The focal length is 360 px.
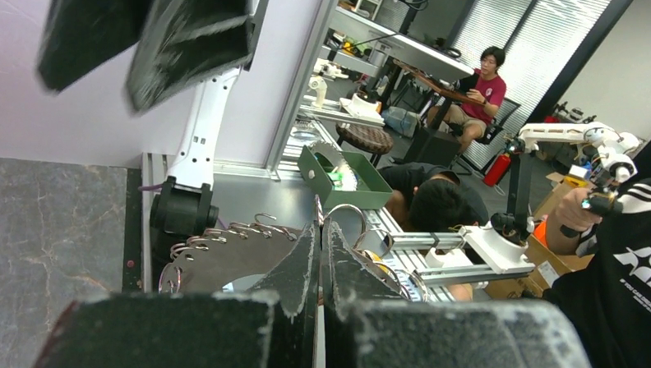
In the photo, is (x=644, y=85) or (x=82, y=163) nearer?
(x=82, y=163)

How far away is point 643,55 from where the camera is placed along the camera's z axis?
3411 mm

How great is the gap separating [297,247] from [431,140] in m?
3.38

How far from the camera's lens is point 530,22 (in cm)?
394.8

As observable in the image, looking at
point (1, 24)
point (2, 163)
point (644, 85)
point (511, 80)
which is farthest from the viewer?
point (511, 80)

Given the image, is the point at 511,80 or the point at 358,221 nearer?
the point at 358,221

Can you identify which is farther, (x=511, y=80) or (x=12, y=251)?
(x=511, y=80)

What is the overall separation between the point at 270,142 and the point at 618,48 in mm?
4270

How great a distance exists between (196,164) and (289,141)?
1.935 ft

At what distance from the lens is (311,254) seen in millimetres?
103

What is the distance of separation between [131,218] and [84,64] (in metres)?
0.50

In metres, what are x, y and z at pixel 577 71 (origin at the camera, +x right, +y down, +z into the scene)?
(2.622, -1.170, 3.648)

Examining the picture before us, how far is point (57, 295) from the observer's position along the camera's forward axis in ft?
1.51

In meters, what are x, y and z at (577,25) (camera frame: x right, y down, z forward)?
(2.594, -1.641, 3.605)

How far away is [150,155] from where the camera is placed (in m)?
0.77

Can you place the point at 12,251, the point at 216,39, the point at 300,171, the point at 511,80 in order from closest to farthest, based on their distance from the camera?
the point at 216,39 → the point at 12,251 → the point at 300,171 → the point at 511,80

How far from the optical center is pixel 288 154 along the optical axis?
100.3cm

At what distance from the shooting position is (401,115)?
422.3 centimetres

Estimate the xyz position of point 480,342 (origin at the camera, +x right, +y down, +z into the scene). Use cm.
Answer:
(1.3, 1.4, 3.0)

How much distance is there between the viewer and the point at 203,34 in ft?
0.60

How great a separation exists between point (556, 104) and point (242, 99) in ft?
13.45

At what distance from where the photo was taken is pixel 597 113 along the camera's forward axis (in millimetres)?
3709

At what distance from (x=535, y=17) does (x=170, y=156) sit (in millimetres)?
4498
